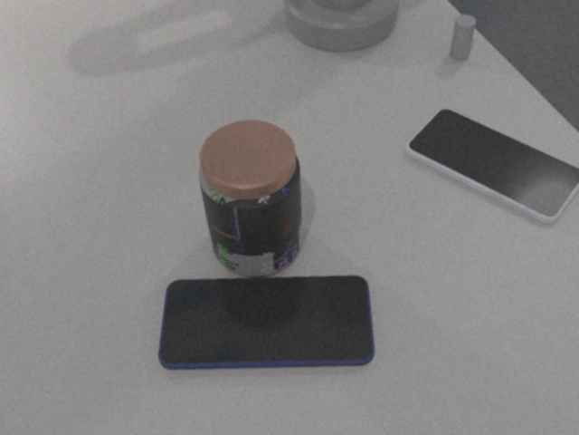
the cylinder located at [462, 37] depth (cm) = 72.6
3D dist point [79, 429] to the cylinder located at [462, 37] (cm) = 51.3
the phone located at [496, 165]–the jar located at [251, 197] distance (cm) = 25.2
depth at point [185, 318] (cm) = 55.0
